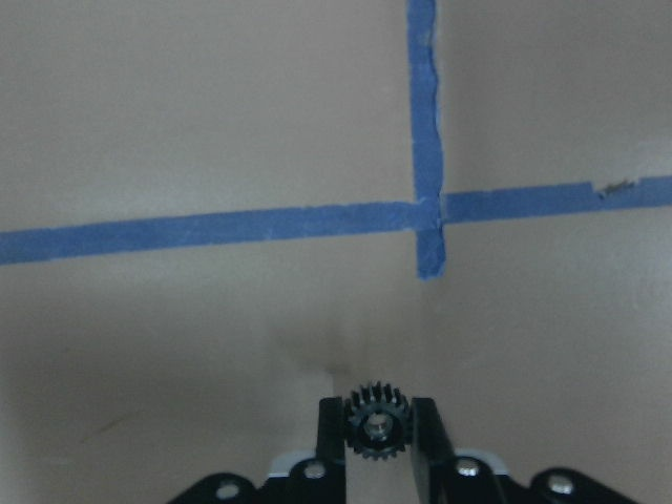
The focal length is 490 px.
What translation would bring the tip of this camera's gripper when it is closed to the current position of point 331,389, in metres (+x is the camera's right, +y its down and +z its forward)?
(-0.015, -0.011, 0.008)

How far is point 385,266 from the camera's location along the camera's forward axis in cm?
16.2

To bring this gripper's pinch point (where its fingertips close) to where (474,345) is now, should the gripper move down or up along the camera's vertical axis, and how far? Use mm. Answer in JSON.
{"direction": "up", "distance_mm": 26}

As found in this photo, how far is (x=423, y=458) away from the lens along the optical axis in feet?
0.39

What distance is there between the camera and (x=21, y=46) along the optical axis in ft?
0.47

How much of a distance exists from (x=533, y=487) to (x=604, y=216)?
0.10 m

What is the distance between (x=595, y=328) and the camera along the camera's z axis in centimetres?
17.0

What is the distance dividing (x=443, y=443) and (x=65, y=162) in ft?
0.45

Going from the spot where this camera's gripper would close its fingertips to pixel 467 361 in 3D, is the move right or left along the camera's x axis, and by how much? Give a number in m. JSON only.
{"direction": "right", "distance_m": 0.032}

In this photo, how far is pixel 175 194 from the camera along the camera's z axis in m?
0.15

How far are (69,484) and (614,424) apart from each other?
0.20m

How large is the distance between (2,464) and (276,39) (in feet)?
0.55

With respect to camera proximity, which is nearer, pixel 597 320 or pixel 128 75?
pixel 128 75

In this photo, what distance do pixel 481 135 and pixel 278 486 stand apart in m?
0.12

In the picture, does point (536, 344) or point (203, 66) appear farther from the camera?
point (536, 344)

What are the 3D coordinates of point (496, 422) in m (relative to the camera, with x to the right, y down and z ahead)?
(0.056, 0.060, 0.174)

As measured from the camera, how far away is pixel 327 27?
0.485 ft

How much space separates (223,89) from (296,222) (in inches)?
1.82

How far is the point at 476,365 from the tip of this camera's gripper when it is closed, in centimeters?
4.1

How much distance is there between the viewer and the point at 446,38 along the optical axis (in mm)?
151

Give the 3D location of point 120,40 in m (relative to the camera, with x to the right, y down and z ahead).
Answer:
(-0.065, -0.064, 0.145)

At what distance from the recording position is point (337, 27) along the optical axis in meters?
0.15

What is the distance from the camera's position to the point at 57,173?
0.15 m

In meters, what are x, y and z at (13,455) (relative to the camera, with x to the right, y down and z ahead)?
(-0.111, 0.069, 0.165)
